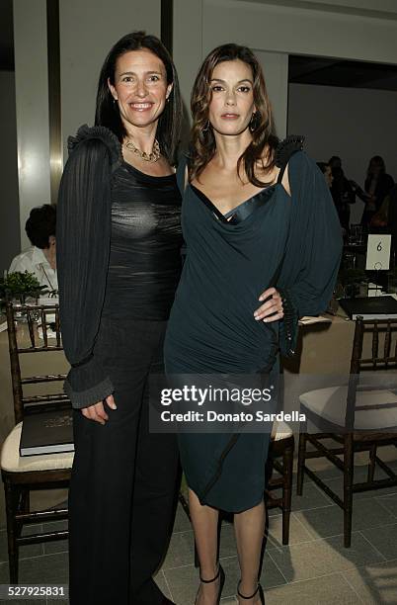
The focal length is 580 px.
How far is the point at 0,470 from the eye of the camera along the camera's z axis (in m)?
2.10

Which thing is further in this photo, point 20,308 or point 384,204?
point 384,204

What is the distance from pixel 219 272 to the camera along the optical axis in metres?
1.49

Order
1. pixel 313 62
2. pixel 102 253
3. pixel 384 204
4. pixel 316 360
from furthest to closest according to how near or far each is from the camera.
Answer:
pixel 313 62, pixel 384 204, pixel 316 360, pixel 102 253

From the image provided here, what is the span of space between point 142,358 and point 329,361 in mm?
1332

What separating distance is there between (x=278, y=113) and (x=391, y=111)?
6.56 meters

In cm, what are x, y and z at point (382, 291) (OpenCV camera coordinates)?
(102, -6, 320)

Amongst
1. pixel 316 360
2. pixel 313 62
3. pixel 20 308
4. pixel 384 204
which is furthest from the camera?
pixel 313 62

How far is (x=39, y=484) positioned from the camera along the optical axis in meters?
2.42

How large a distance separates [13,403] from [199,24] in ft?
11.2

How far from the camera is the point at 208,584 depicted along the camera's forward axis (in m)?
1.76

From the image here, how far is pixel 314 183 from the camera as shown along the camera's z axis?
1.50m

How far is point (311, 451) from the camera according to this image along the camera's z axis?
279cm

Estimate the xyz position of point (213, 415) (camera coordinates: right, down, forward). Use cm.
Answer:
(4, 32, 161)

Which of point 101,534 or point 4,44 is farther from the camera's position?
point 4,44

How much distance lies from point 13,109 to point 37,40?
15.5 ft

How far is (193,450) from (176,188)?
75cm

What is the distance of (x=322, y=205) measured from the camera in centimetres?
152

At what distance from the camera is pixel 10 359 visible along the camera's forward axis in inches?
85.2

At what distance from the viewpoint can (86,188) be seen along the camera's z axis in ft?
4.59

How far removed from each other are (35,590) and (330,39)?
15.2 feet

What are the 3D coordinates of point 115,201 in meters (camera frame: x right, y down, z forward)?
(-0.21, -0.26, 1.47)

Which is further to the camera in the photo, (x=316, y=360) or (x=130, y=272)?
(x=316, y=360)
